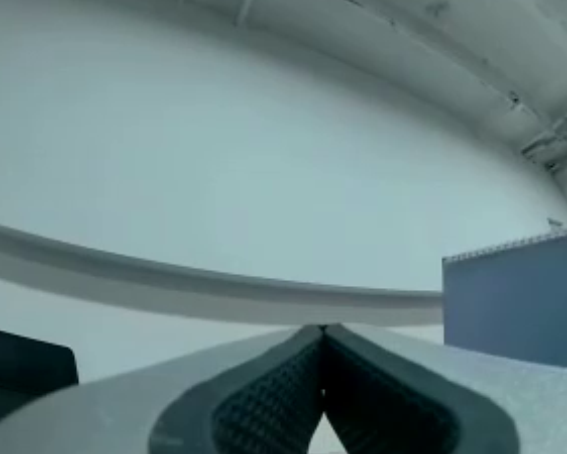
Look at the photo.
[request] nearer the camera? the spot at (126, 269) or the spot at (210, 39)
[reply] the spot at (126, 269)
[request] For this image, determine the depth of the spot at (89, 99). I need it in cm.
[reply] 117.5 cm
[request] Range to the spot at (55, 95) (cm)?
[reply] 111.2 cm
[request] How far from the spot at (210, 39) is the spot at (188, 212) (cm)?
[reply] 114.6 cm
[request] What distance is there between the spot at (89, 99) and the spot at (55, 95) (cm)?
[reply] 15.8 cm
[request] Find the distance between the spot at (188, 212) and the camera. I need it in cm.
[reply] 118.6 cm
